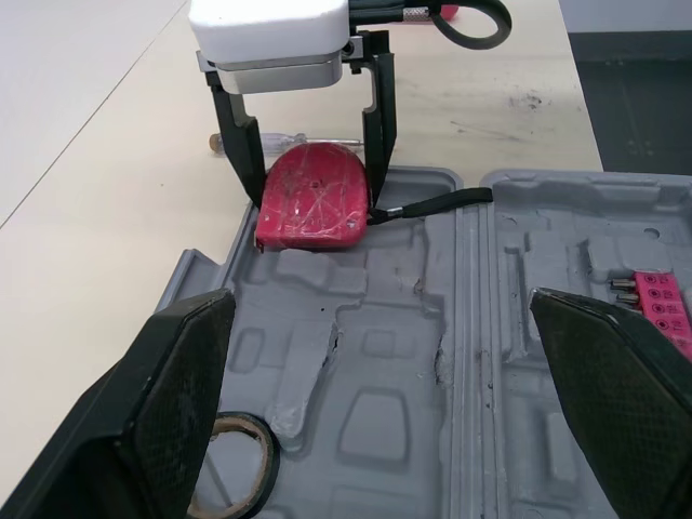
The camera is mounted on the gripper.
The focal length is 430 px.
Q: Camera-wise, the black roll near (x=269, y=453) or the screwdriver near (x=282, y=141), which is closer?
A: The black roll
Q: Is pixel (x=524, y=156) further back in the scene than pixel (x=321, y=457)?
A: Yes
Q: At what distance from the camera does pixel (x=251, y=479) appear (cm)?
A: 16.5 cm
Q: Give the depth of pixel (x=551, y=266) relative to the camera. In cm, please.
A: 19.7 cm
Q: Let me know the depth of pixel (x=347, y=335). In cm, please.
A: 20.2 cm
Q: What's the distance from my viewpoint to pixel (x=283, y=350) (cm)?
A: 19.9 cm
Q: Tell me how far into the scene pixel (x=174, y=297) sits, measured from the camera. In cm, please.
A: 20.1 cm
